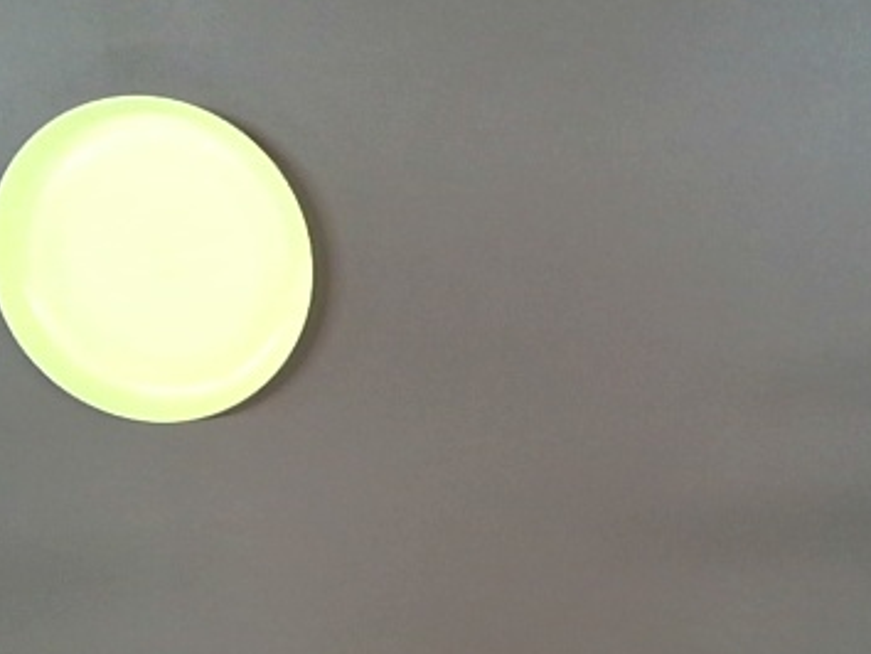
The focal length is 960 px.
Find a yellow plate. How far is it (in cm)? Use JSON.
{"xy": [151, 247], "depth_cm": 55.6}
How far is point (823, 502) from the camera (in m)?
0.604
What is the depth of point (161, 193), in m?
0.547
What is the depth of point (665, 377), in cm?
58.1
